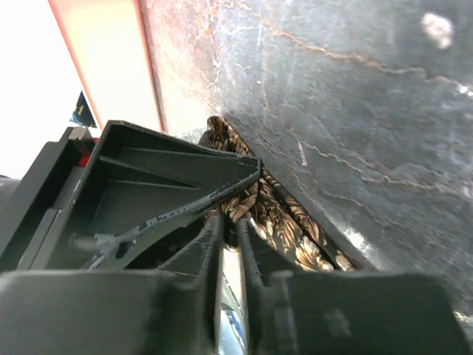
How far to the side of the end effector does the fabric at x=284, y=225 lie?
26 millimeters right
